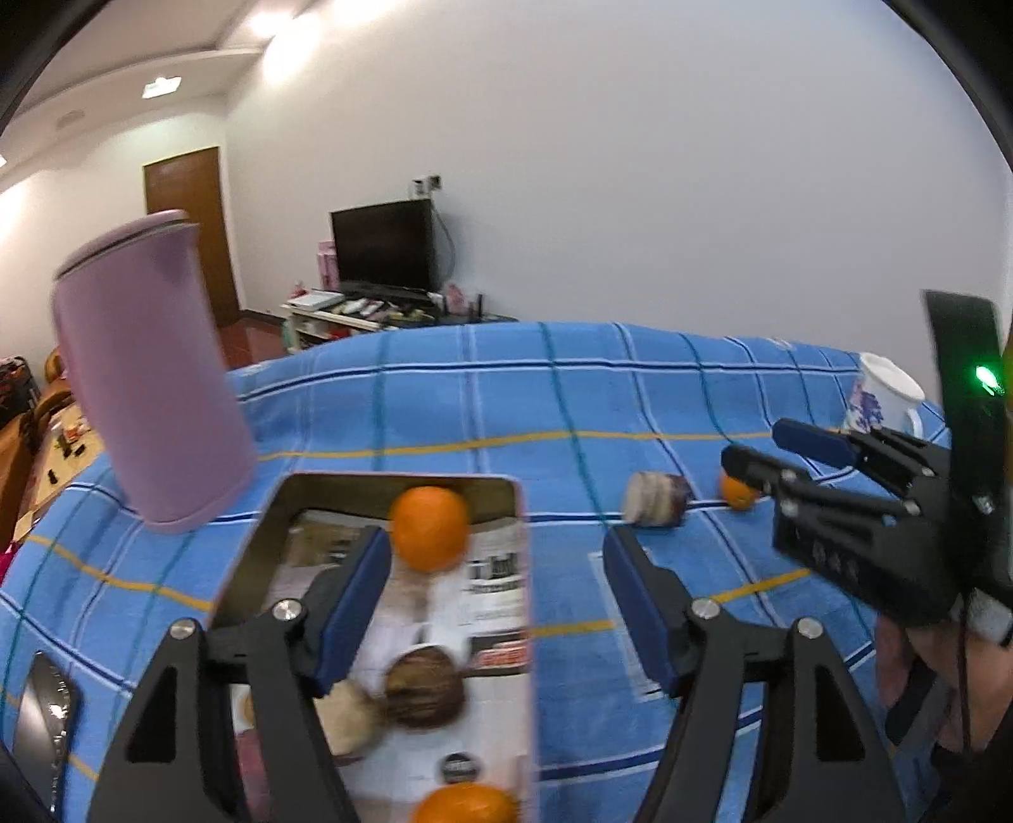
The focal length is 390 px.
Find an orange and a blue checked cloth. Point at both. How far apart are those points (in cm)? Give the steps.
Orange: pixel (427, 515), depth ≈ 19.4 cm
Blue checked cloth: pixel (564, 409), depth ≈ 32.2 cm
Difference across the image ≈ 11.1 cm
Depth difference = 32.2 - 19.4 = 12.8 cm
Distance = √(difference across the image² + depth difference²) = √(11.1² + 12.8²) = 16.9 cm
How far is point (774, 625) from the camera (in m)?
0.161
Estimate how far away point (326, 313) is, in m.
1.806
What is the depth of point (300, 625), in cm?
6.9
